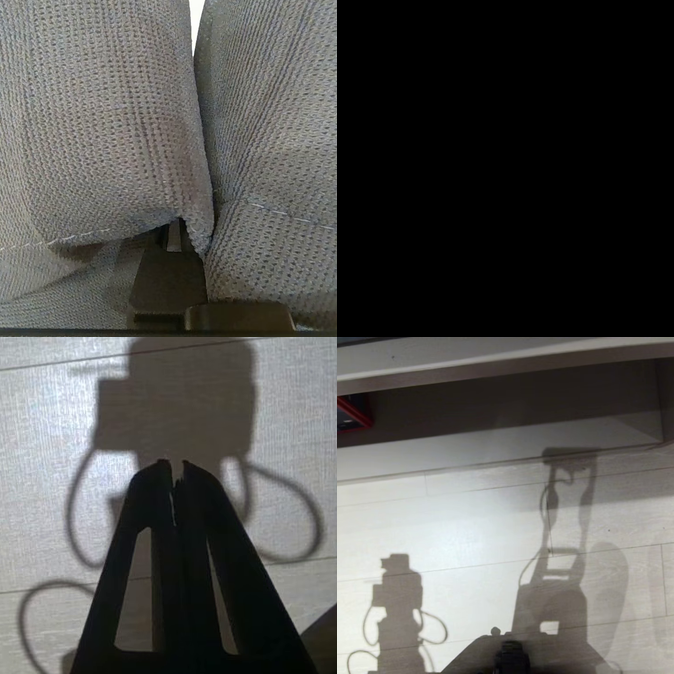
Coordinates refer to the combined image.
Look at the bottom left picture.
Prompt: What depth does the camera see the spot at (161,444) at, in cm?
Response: about 49.3 centimetres

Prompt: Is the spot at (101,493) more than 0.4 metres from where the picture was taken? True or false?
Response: true

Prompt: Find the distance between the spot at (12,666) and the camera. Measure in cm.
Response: about 53.0 centimetres

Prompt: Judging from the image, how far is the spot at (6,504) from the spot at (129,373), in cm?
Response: about 15.5 centimetres

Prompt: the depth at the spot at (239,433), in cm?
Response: about 49.4 centimetres

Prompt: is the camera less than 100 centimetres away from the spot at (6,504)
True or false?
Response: true

